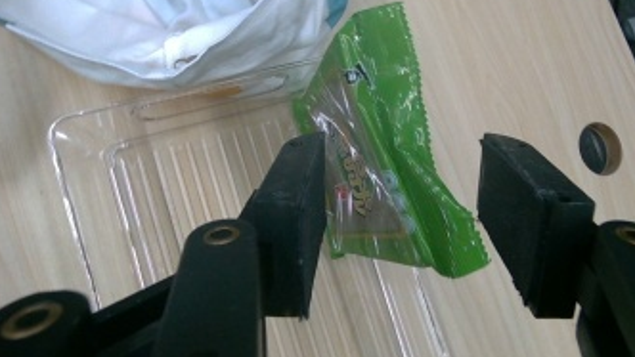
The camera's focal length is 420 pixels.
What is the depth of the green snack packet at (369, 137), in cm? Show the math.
Actual size ≈ 10.4 cm
Endpoints: (335, 37), (413, 264)
Size in the image = √((413 - 335)² + (264 - 37)²) = 240 px
Depth = focal length × actual size / size in the image = 420 × 10.4 / 240 = 18.2 cm
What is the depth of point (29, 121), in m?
0.26
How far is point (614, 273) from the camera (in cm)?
6.2
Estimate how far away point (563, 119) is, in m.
0.37
